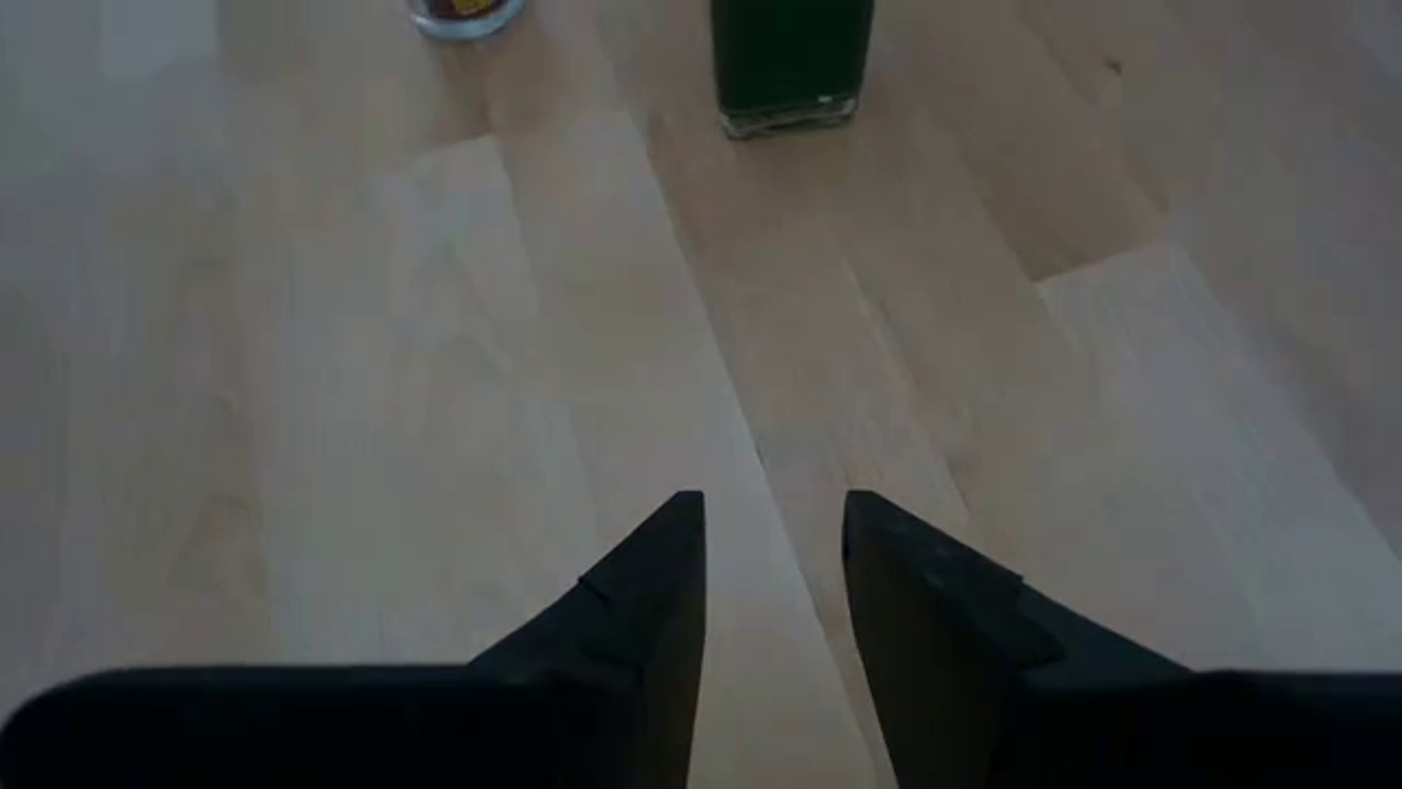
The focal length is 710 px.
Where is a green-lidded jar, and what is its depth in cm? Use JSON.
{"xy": [791, 42], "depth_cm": 19.1}
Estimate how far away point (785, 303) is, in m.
0.196
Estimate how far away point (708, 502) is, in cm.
17.8
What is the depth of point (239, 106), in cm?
23.9
